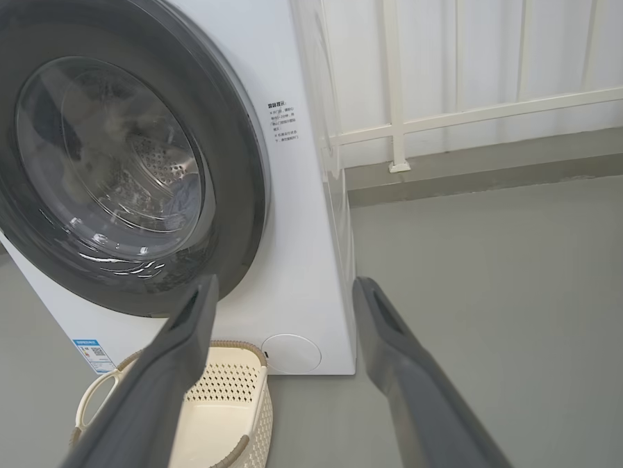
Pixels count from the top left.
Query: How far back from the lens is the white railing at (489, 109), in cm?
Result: The depth is 110.0 cm.
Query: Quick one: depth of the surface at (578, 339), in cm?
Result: 60.5 cm, roughly.
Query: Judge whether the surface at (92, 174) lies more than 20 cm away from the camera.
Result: yep
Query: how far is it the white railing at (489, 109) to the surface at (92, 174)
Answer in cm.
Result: Around 111.3 cm, point to point.
